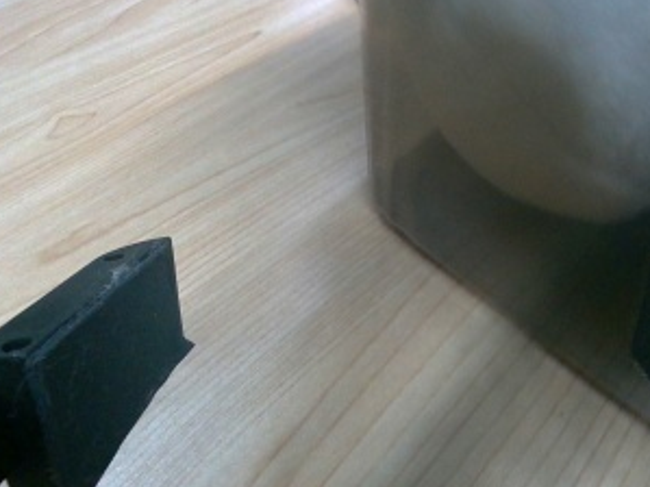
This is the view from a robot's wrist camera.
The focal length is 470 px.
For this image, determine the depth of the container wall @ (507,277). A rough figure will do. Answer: 0.14m
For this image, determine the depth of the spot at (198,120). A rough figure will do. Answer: 0.21m
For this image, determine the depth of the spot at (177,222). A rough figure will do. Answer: 0.18m
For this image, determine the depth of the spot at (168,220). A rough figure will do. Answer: 0.18m
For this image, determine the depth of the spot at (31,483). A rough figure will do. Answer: 0.06m
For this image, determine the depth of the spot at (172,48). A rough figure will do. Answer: 0.24m
